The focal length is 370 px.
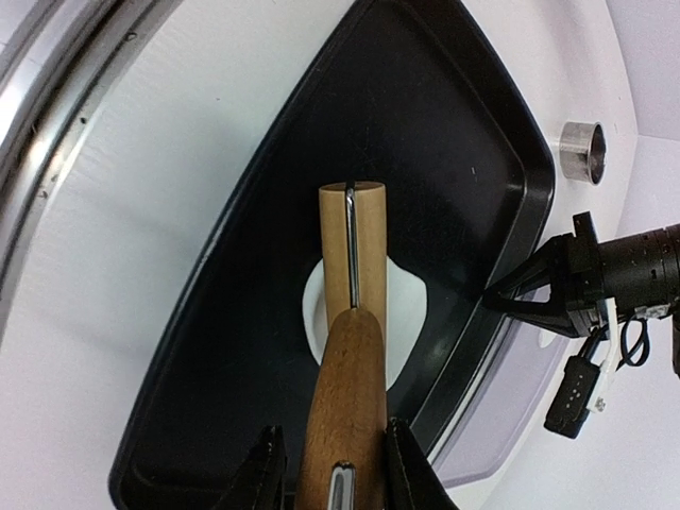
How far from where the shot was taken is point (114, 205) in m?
0.127

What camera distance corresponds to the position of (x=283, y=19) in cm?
14.4

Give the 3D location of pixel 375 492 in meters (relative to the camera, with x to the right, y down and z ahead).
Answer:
(0.010, 0.053, 0.070)

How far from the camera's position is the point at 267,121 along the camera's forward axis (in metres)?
0.154

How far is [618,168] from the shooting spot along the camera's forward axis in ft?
1.635

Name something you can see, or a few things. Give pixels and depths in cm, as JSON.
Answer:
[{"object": "soft white dough", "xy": [407, 308], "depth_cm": 23.2}, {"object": "black rectangular tray", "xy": [446, 117], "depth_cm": 21.5}, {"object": "pale wooden hand roller", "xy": [354, 244], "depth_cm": 15.0}]

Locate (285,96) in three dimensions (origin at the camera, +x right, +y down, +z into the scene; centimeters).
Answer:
(-2.2, -7.3, 15.6)

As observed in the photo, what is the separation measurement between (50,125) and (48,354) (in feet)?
0.313

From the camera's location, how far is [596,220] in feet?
1.496

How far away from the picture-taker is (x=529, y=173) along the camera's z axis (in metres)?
0.279

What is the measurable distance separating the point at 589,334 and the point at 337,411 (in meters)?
0.238

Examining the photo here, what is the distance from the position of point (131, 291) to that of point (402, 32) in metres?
0.195

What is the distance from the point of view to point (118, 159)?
12.3 centimetres

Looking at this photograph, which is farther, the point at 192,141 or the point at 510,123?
the point at 510,123

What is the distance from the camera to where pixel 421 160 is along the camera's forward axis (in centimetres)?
21.1

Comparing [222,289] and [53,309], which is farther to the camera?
[222,289]

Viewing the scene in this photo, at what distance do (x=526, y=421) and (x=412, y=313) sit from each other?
1.278 feet
